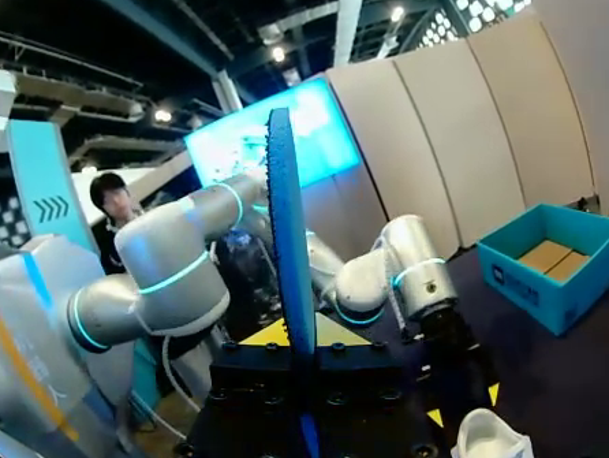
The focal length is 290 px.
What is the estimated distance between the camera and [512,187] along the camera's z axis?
6.988 feet

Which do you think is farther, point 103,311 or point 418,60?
point 418,60

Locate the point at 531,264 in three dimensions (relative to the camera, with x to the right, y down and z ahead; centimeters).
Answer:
(69.1, 12.3, 67.3)

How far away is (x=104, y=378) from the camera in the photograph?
0.382 meters

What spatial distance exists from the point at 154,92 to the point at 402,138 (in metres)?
4.994

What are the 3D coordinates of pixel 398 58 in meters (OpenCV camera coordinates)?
(0.769, -1.384, 1.961)

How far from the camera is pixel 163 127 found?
5634mm

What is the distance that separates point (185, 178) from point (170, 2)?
9.804 ft

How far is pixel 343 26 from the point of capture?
4.484 m

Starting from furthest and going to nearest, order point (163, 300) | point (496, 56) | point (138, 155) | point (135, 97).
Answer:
point (138, 155) > point (135, 97) > point (496, 56) > point (163, 300)

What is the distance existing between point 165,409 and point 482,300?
246.0 cm

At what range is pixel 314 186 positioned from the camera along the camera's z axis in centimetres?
198.4

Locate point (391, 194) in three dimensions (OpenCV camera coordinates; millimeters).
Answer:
(634, -245, 2025)

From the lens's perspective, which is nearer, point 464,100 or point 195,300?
point 195,300

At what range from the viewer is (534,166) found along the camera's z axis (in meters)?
1.946

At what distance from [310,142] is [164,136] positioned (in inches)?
211.73

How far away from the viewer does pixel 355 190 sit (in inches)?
78.18

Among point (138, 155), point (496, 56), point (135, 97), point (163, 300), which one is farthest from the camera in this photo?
point (138, 155)

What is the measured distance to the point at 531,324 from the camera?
494 millimetres

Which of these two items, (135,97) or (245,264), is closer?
(245,264)

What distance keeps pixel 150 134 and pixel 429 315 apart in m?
6.645

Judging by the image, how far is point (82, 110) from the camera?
366.9 cm

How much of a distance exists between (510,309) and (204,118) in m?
6.783
